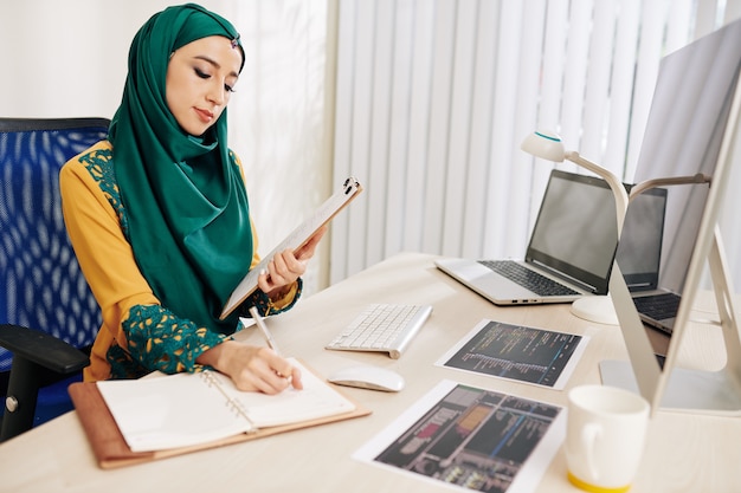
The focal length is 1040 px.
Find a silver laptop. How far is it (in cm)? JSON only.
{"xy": [552, 250], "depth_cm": 189.1}
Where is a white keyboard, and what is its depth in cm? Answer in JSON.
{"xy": [382, 329], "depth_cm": 148.9}
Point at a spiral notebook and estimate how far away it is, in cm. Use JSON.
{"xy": [195, 414], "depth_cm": 121.2}
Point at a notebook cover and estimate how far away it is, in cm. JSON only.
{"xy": [121, 451], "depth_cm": 113.5}
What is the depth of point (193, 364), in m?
1.33
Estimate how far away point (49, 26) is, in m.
1.95
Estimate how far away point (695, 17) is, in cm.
238.7
